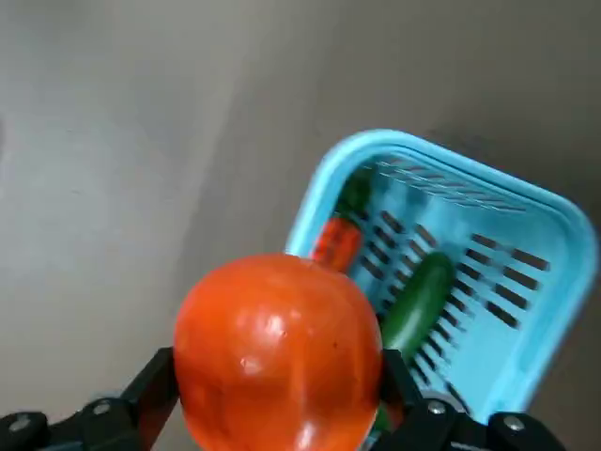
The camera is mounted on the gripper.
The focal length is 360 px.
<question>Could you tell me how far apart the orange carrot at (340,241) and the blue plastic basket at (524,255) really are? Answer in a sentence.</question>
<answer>From the orange carrot at (340,241) to the blue plastic basket at (524,255) it is 15.7 centimetres.</answer>
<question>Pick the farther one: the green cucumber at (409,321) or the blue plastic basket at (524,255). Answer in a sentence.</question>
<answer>Of the green cucumber at (409,321) and the blue plastic basket at (524,255), the more remote from the camera is the green cucumber.</answer>
